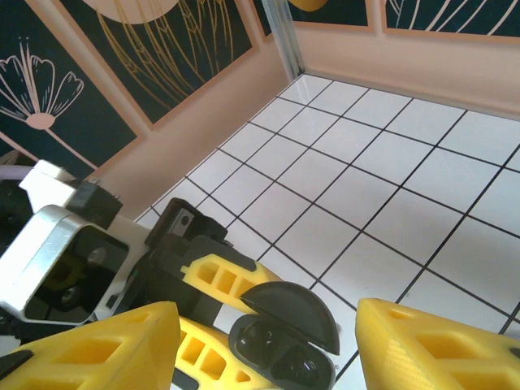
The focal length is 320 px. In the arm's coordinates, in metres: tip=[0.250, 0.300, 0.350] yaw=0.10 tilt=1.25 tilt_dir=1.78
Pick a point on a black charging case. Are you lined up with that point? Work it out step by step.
Black charging case: pixel (280, 361)
Spot straight below the gripper: (310, 368)
Error right in the picture ~ -0.012 m
Error up in the picture ~ 0.003 m
Picture right, in the arm's axes = (cos(yaw), sin(yaw)) = (cos(0.10), sin(0.10)) = (0.995, 0.100)
Picture up, in the arm's axes = (-sin(yaw), cos(yaw)) = (-0.100, 0.995)
Move = error right * picture right + error up * picture up = -0.012 * (0.995, 0.100) + 0.003 * (-0.100, 0.995) = (-0.012, 0.002) m
Goal = tip + move = (0.250, 0.300) + (-0.012, 0.002) = (0.238, 0.302) m
Distance to move = sqrt((-0.012)**2 + 0.002**2) = 0.012 m
Lined up (within 0.02 m)? 0.012 < 0.02, so yes
